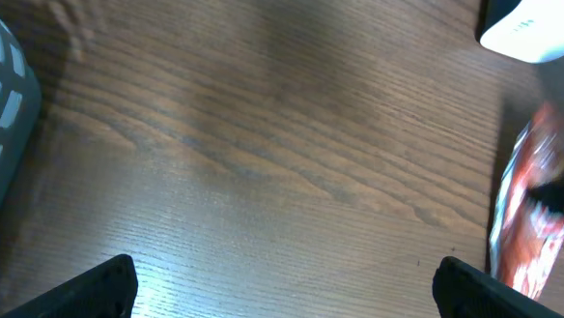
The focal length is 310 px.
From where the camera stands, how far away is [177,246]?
0.237m

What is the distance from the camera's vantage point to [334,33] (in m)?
0.280

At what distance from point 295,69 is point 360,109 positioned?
68 mm

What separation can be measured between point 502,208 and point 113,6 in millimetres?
386

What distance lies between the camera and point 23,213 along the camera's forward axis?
21.7 cm

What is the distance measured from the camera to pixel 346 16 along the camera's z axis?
28.3 cm

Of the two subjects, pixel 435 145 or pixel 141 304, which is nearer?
pixel 141 304

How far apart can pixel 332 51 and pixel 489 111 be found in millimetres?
172

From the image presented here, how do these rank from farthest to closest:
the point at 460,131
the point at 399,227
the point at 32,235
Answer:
the point at 460,131
the point at 399,227
the point at 32,235

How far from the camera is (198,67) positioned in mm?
251

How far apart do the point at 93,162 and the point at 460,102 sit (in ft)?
1.068

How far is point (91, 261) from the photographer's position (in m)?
0.224

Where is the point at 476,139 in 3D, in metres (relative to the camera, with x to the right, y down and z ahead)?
(0.190, -0.019, 0.304)

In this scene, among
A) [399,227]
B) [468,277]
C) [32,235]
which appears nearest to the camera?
[468,277]

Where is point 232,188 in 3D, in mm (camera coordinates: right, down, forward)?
(-39, 24, 250)

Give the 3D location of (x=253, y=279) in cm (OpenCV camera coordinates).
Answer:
(-2.3, 9.6, 24.8)

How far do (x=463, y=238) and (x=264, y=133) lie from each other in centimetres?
21.1

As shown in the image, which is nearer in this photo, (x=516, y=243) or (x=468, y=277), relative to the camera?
(x=468, y=277)

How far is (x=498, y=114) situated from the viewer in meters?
0.312

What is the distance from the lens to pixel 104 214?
0.228 m

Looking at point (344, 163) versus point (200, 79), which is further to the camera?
point (344, 163)

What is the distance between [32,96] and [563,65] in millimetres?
489

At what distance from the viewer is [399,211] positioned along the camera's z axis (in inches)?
11.02
